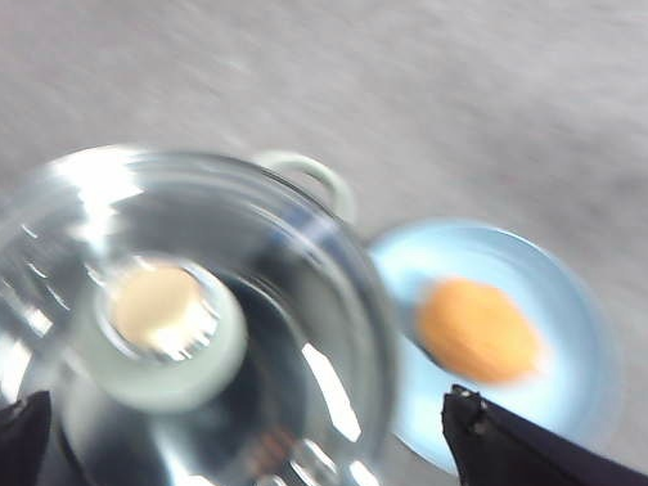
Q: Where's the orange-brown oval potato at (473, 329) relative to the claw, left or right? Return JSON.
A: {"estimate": "right"}
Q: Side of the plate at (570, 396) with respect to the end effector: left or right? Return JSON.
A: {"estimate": "right"}
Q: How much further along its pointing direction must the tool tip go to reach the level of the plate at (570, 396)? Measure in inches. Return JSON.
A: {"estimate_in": 10.5}
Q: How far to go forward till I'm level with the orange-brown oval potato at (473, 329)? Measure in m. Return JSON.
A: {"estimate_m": 0.264}
